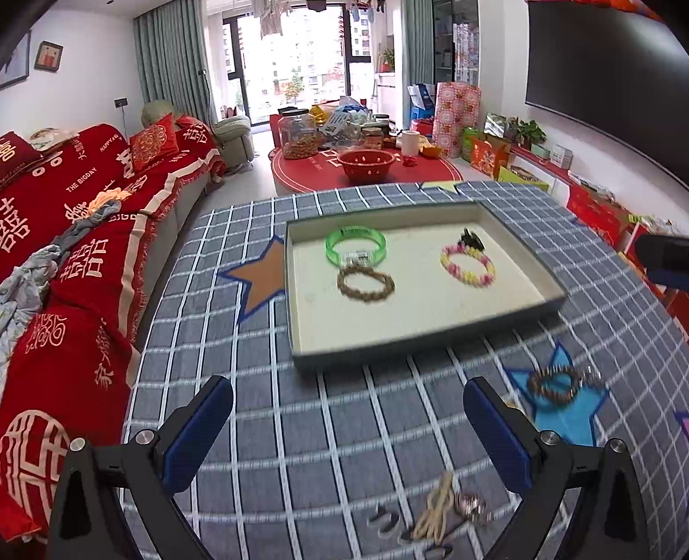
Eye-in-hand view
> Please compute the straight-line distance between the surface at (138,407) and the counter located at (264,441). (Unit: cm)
approx 14.1 centimeters
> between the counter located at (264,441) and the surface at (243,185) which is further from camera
The surface at (243,185) is further away.
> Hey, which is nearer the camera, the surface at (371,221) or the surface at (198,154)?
The surface at (371,221) is closest.
